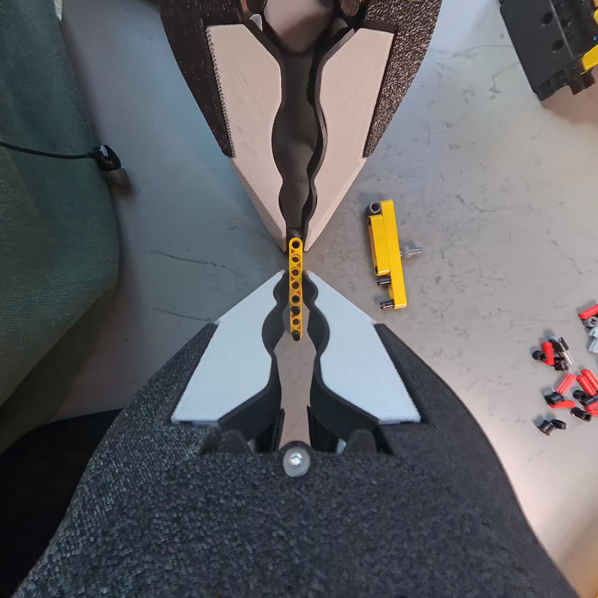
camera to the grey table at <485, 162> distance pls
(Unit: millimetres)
The grey table at <485, 162> sits about 169 mm away.
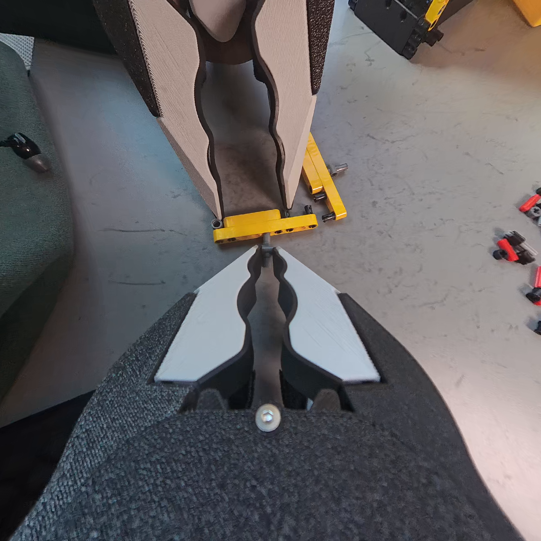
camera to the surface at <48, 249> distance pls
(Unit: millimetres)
The surface at <48, 249> sits about 137 mm away.
